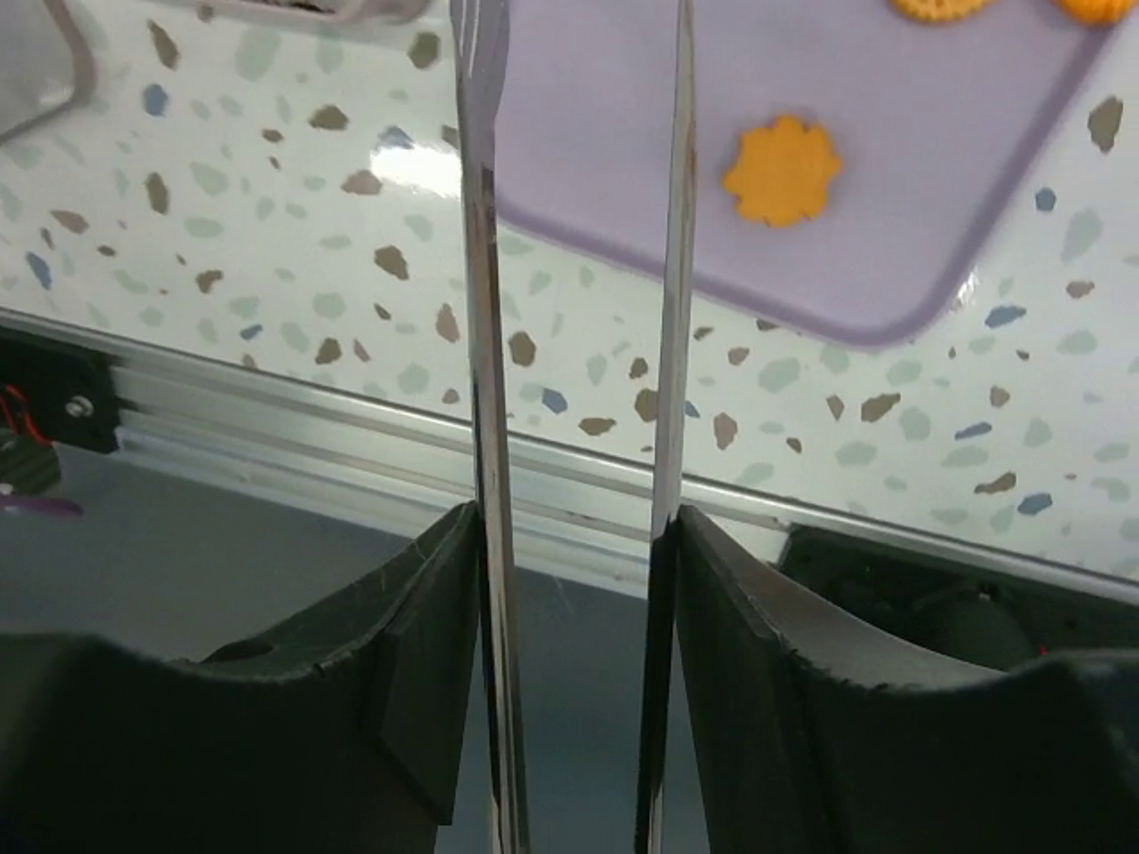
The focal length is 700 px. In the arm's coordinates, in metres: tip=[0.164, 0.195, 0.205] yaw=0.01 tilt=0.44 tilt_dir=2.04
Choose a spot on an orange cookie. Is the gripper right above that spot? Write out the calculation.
Orange cookie: at (785, 169)
Spot straight below the gripper: (667, 281)
Offset right in the image: about 0.045 m
Offset up in the image: about 0.050 m
Image right, in the arm's axes = (cos(yaw), sin(yaw)) = (cos(0.01), sin(0.01)) = (1.000, 0.010)
Image up, in the arm's axes = (-sin(yaw), cos(yaw)) = (-0.010, 1.000)
Move = offset right * image right + offset up * image up = 0.045 * (1.000, 0.010) + 0.050 * (-0.010, 1.000) = (0.044, 0.050) m
New position = tip + move = (0.164, 0.195) + (0.044, 0.050) = (0.208, 0.245) m
Length of the move = sqrt(0.044^2 + 0.050^2) = 0.067 m
Lined up (within 0.02 m)? 0.067 >= 0.02, so no
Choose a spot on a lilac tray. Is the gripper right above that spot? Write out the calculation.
Lilac tray: at (938, 114)
Spot straight below the gripper: (667, 281)
Offset right in the image: about 0.102 m
Offset up in the image: about 0.070 m
Image right, in the arm's axes = (cos(yaw), sin(yaw)) = (cos(0.01), sin(0.01)) = (1.000, 0.010)
Image up, in the arm's axes = (-sin(yaw), cos(yaw)) = (-0.010, 1.000)
Move = offset right * image right + offset up * image up = 0.102 * (1.000, 0.010) + 0.070 * (-0.010, 1.000) = (0.101, 0.071) m
New position = tip + move = (0.164, 0.195) + (0.101, 0.071) = (0.265, 0.266) m
Length of the move = sqrt(0.101^2 + 0.071^2) = 0.123 m
Lined up (within 0.02 m)? 0.123 >= 0.02, so no
